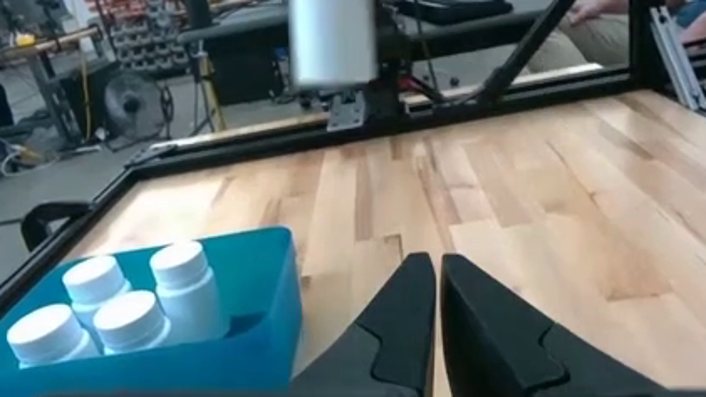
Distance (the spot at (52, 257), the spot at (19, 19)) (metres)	4.122
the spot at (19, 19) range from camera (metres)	3.921
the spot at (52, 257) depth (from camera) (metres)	0.594
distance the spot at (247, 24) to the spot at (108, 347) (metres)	0.898
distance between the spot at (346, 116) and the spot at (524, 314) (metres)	0.714
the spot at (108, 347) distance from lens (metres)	0.327
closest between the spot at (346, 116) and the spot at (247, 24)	spot at (346, 116)
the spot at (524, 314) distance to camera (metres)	0.077
